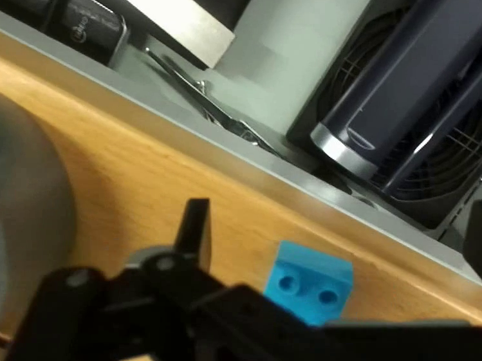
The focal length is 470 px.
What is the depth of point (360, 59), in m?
0.316
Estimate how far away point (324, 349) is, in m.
0.077
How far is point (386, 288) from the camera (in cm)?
21.1
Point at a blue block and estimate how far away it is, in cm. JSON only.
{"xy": [309, 286], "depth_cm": 19.5}
